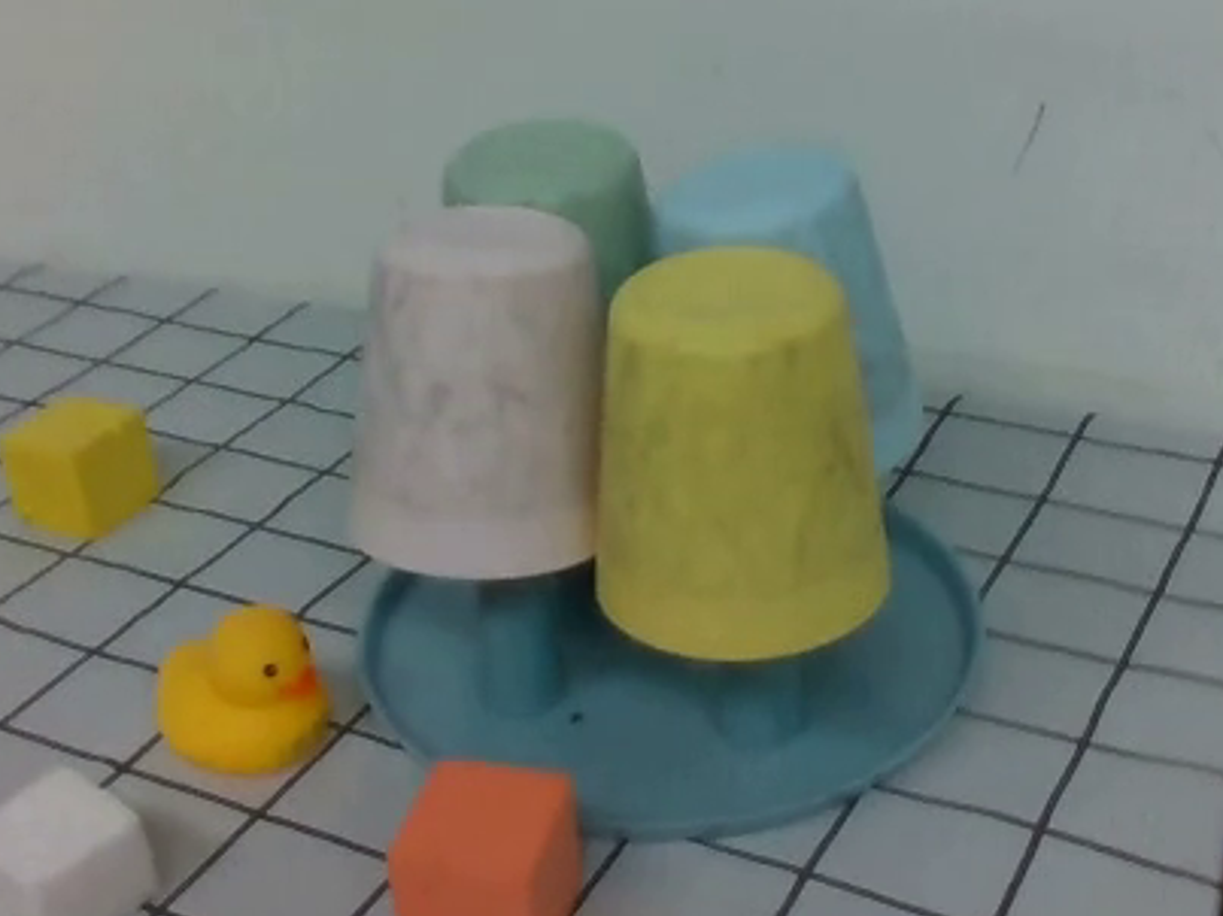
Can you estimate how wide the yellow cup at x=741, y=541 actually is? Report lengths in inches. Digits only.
2.3
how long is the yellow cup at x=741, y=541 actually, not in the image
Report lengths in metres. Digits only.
0.091
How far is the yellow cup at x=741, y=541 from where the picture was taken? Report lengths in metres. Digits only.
0.390
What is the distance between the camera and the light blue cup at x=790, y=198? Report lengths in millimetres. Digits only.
451
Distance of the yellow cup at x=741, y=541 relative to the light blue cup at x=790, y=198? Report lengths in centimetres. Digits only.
10.2
